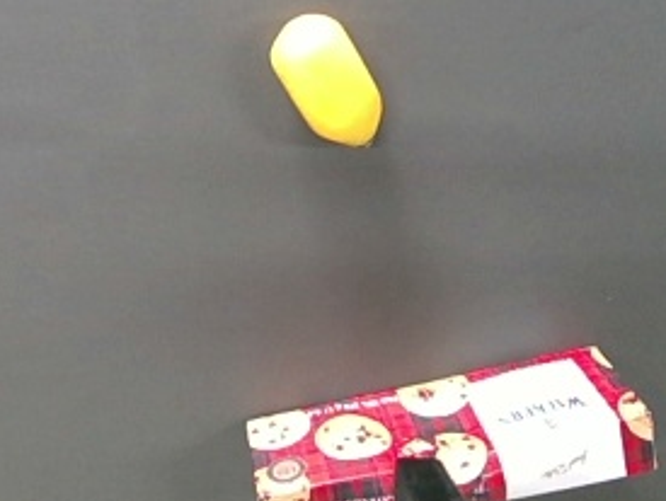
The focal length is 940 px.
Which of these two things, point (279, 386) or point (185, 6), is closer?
point (185, 6)

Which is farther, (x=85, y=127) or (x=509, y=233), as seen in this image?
(x=509, y=233)

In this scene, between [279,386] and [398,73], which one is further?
[279,386]

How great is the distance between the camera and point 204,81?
0.57 metres

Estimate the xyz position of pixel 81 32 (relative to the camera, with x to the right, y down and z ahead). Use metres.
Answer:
(-0.153, -0.133, 0.551)

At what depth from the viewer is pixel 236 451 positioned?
0.65m

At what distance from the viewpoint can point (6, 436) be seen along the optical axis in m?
0.63

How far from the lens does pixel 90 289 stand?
603 millimetres

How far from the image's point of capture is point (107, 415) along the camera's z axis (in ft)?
2.07

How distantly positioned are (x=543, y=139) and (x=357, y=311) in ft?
0.53

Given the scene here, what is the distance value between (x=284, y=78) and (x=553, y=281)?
228 mm

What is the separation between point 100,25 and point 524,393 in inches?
13.72

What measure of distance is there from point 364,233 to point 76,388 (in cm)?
21.8

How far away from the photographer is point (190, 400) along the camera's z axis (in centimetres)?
63.6

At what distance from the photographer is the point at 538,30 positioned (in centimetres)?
59.7

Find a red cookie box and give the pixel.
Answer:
(451, 451)

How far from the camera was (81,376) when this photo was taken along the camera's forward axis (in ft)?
2.04

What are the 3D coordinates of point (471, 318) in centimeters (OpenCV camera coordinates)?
(8.8, 4.3, 64.7)
